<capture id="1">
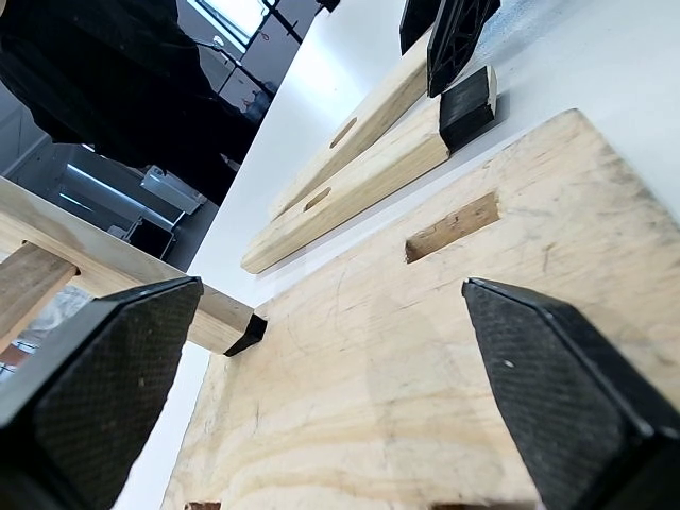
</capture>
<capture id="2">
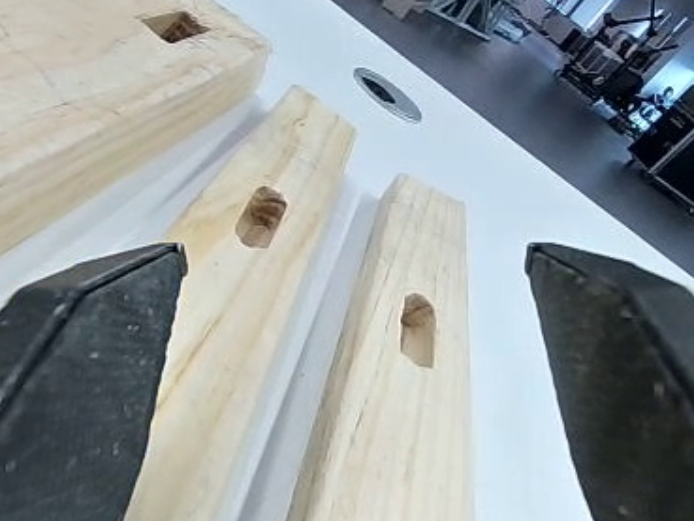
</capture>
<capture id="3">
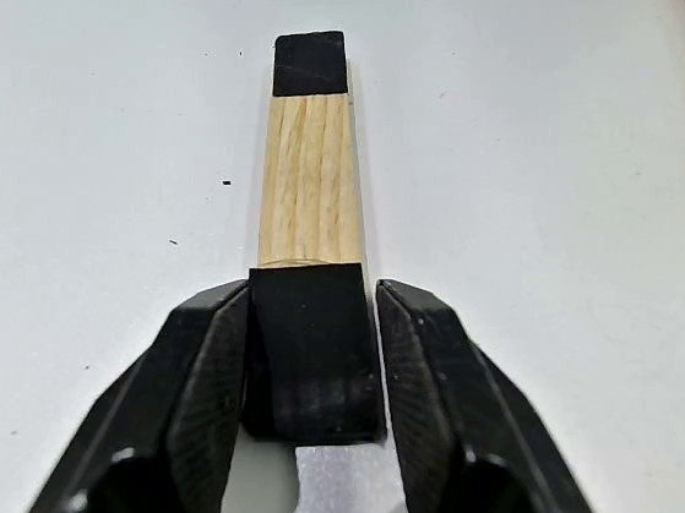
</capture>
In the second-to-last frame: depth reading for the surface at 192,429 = 103 millimetres.
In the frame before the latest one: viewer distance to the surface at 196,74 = 187 millimetres.
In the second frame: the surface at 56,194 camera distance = 134 millimetres.
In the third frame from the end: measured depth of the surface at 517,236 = 104 millimetres.
